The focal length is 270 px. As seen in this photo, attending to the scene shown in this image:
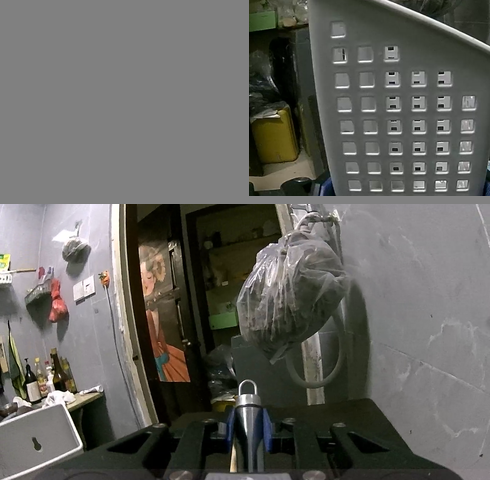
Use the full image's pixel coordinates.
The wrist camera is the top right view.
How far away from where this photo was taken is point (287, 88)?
1733 mm

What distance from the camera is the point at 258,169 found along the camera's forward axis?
1.595m

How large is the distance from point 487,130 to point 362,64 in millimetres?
53

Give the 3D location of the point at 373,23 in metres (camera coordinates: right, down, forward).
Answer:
(0.001, -0.025, 0.090)

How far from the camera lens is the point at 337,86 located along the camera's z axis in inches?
3.87

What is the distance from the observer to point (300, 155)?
1811mm

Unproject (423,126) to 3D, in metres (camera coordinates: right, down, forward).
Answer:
(0.020, 0.010, 0.097)

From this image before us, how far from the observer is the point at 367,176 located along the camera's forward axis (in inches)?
4.24

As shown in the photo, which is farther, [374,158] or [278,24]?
[278,24]

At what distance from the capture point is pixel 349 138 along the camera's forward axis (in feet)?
0.340

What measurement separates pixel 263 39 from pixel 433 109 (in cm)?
195.7

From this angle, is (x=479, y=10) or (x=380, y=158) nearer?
(x=380, y=158)

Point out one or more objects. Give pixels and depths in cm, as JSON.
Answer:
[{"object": "perforated grey plastic utensil holder", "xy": [406, 114], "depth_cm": 9.7}]

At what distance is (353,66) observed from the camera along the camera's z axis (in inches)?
3.75

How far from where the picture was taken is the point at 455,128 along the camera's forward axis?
0.096 m

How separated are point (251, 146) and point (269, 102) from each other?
1.005ft

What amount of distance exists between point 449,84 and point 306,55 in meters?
1.122
